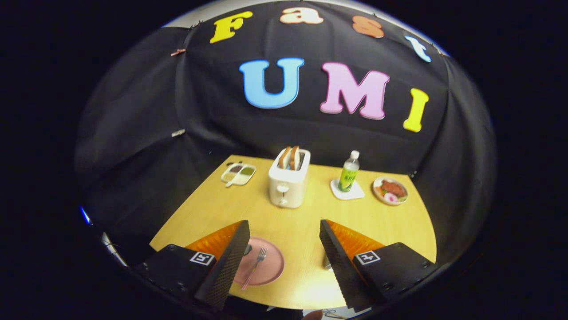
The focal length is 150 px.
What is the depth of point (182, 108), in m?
0.708
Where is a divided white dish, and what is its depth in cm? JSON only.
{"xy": [238, 173], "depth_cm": 73.2}
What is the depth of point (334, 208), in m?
0.521
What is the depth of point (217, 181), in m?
0.688
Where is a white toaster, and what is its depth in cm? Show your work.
Position in the image: (288, 182)
Edge pixels: (268, 175), (306, 179)
Span in the image = √((306 − 268)² + (179 − 175)²) = 38 px
True span ≈ 12.6 cm
Distance = focal length × true span / span in the image = 150 × 12.6 / 38 = 49.7 cm
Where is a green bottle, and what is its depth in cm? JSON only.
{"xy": [349, 173], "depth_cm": 52.9}
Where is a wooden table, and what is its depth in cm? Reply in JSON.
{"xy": [306, 222], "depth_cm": 47.3}
